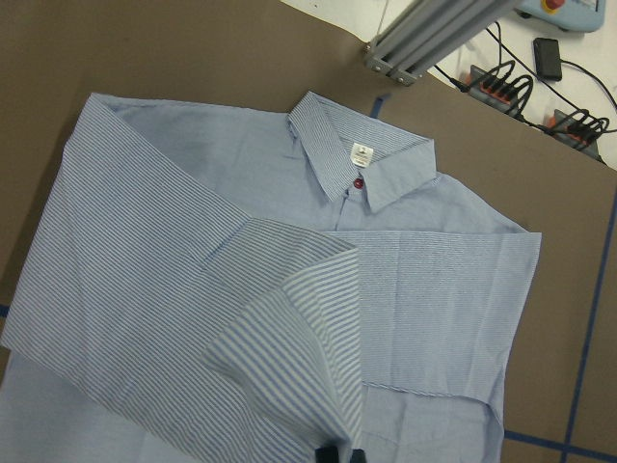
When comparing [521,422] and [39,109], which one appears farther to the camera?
[521,422]

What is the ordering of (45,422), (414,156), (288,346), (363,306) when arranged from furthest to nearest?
1. (414,156)
2. (363,306)
3. (45,422)
4. (288,346)

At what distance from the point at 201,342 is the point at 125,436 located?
135 millimetres

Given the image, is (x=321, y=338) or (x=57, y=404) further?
(x=57, y=404)

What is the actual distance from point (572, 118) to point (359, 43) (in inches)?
17.46

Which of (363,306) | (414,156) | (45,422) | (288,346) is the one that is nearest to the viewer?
(288,346)

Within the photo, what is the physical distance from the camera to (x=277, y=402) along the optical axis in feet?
0.541

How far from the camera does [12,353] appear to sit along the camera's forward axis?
0.393m

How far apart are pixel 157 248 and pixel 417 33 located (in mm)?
330

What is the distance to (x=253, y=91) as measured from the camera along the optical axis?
19.12 inches

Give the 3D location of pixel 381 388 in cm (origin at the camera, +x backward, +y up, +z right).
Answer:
(-50.4, -17.3, 8.1)

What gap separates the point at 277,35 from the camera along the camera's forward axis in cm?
50.0

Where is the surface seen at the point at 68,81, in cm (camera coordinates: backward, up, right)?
(-42.6, 14.6, -22.9)

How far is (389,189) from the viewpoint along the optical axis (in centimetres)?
52.4

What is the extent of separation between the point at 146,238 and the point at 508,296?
1.433 feet

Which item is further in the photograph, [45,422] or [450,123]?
[450,123]

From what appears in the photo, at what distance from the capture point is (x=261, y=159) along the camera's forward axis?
479 mm

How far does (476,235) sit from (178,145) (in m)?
0.372

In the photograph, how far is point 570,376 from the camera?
602 millimetres

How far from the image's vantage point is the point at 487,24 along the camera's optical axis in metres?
0.399

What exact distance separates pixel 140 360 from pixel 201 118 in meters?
0.245

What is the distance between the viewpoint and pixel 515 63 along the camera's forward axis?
72.4cm

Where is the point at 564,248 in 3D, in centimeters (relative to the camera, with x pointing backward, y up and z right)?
(-61.6, -2.0, 35.1)
